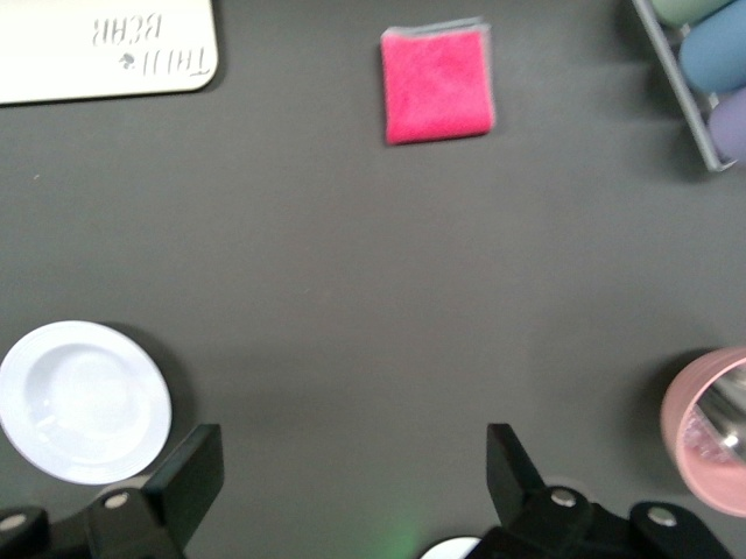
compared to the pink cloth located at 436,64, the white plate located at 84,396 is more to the left in this shot.
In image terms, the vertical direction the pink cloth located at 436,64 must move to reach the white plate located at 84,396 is down.
